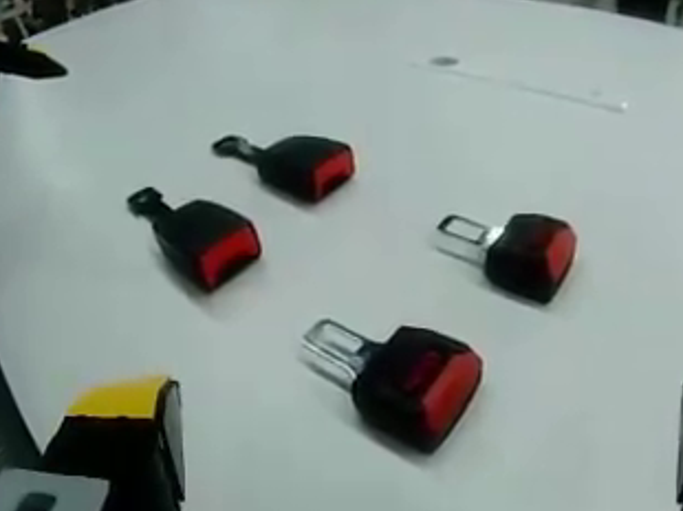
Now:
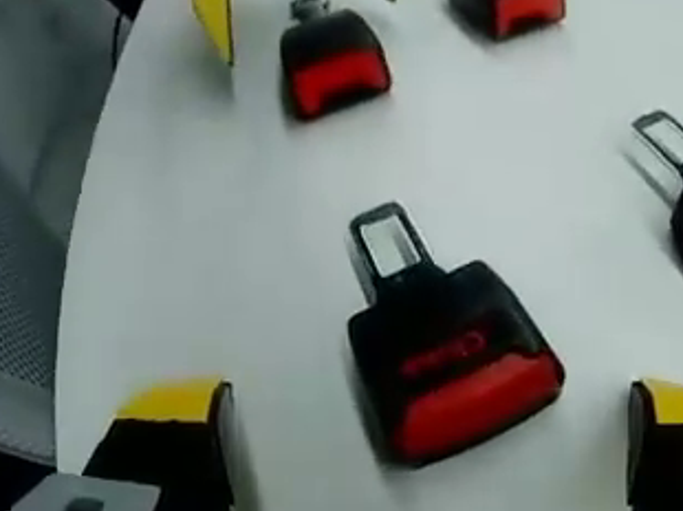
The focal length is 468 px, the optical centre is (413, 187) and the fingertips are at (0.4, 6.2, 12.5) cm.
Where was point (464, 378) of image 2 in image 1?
[436, 376]
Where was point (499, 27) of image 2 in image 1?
[316, 191]
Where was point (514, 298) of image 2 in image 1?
[434, 333]
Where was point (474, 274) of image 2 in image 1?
[404, 333]
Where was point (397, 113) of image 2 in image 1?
[271, 270]
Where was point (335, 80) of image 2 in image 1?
[226, 255]
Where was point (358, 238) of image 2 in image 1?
[315, 344]
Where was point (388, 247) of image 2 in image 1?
[342, 339]
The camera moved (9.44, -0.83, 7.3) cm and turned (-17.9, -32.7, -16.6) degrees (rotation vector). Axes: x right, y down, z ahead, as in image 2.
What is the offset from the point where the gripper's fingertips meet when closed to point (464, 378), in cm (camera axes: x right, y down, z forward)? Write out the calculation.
In image 1: (436, 376)
Lens distortion: small
Corrected for the turn = (436, 376) rotated by (17.9, 32.7, 16.6) degrees = (684, 278)
Parallax in x = 684 − 464 = 220 px
Pixels from centre = 684 − 413 = 271 px
Depth = (focal length × move right − pixels from centre × move ahead) / parallax = (468 × 9.44 − 271 × 7.3) / 220 = (4417.92 − 1978.3) / 220 = 2439.62 / 220 = 11.1 cm
Right of the camera ≈ 1.3 cm
Down from the camera ≈ 4.8 cm
From the fingertips = (right, down, depth) − fingertips = (1.3, 4.8, 11.1) − (0.4, 6.2, 12.5) = (0.9, -1.4, -1.4) cm
Between the fingers? maybe
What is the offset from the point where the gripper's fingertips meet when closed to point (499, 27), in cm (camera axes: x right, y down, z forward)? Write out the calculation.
In image 1: (316, 191)
Lens distortion: small
Corrected for the turn = (316, 191) rotated by (17.9, 32.7, 16.6) degrees = (620, 45)
Parallax in x = 620 − 499 = 121 px
Pixels from centre = 620 − 413 = 207 px
Depth = (focal length × move right − pixels from centre × move ahead) / parallax = (468 × 9.44 − 207 × 7.3) / 121 = (4417.92 − 1511.1) / 121 = 2906.82 / 121 = 24.0 cm
Right of the camera ≈ 4.7 cm
Down from the camera ≈ -8.7 cm
From the fingertips = (right, down, depth) − fingertips = (4.7, -8.7, 24.0) − (0.4, 6.2, 12.5) = (4.3, -14.9, 11.5) cm
Between the fingers? no
